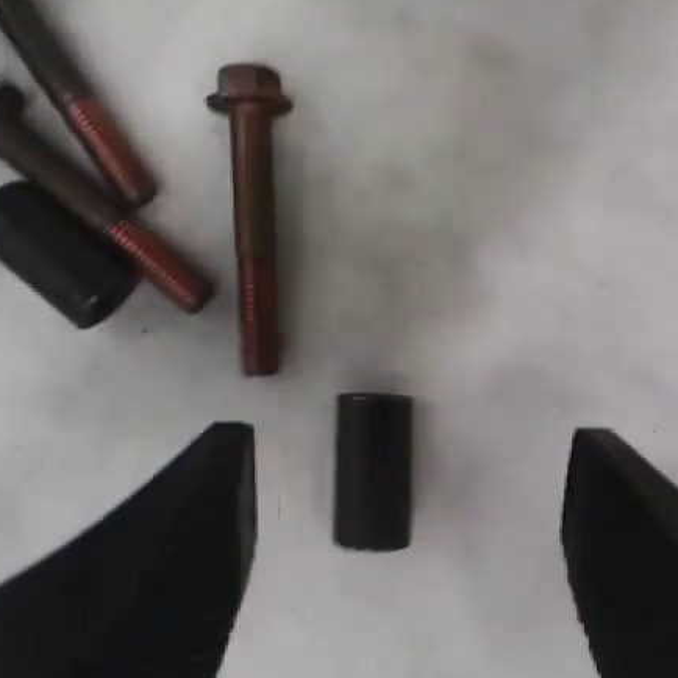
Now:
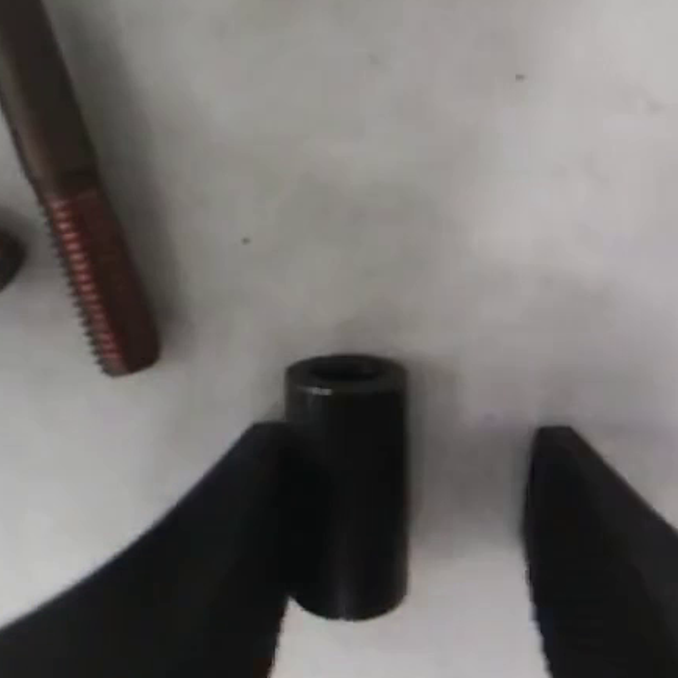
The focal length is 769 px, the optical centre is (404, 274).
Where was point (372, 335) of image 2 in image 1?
[406, 387]
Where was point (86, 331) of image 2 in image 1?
[241, 346]
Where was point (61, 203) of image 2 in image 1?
[252, 269]
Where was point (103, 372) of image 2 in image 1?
[243, 373]
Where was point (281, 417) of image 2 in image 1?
[339, 430]
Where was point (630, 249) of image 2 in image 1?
[570, 364]
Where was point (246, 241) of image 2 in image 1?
[342, 314]
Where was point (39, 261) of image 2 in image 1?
[219, 302]
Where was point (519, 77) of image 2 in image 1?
[518, 251]
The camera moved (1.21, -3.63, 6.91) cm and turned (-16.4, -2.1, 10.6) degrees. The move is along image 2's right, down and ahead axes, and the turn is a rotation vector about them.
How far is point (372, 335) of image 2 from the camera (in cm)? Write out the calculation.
Match in image 1: (406, 387)
Lens distortion: small
Without the rotation = (406, 387) rotated by (16.4, 2.1, -10.6) degrees = (435, 162)
Disparity in y = 162 - 335 = -173 px
Pixels from centre = 162 - 274 = -112 px
Depth = (focal length * move down - pixels from centre * move ahead) / disparity = (769 * (-3.63) - (-112) * 6.91) / (-173) = (-2791.47 - (-773.92)) / (-173) = -2017.55 / (-173) = 11.7 cm
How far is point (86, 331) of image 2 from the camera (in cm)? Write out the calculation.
Match in image 1: (241, 346)
Lens distortion: small
Without the rotation = (241, 346) rotated by (16.4, 2.1, -10.6) degrees = (264, 152)
Disparity in y = 152 - 331 = -179 px
Pixels from centre = 152 - 274 = -122 px
Depth = (focal length * move down - pixels from centre * move ahead) / disparity = (769 * (-3.63) - (-122) * 6.91) / (-179) = (-2791.47 - (-843.02)) / (-179) = -1948.45 / (-179) = 10.9 cm
